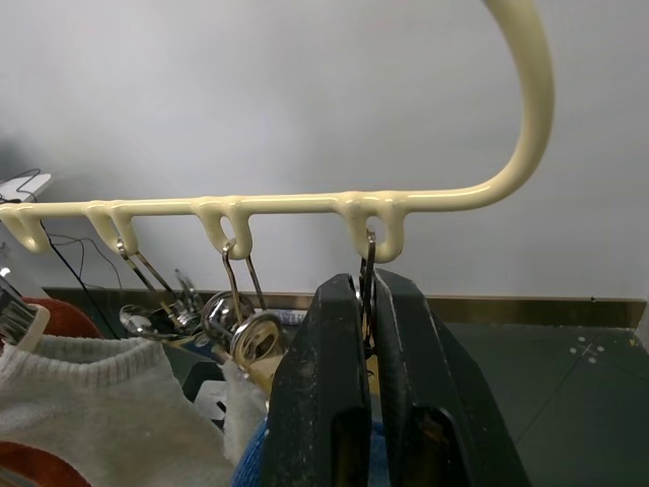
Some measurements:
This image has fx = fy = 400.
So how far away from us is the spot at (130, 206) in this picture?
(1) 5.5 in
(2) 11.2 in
1
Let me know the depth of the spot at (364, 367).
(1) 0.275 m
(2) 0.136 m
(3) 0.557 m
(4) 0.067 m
4
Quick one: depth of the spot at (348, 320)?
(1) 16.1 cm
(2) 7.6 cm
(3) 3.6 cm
2
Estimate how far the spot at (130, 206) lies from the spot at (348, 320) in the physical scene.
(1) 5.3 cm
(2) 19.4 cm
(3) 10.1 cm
3
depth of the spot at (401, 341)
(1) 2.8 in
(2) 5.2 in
1
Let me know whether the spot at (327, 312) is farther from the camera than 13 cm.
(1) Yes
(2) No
2
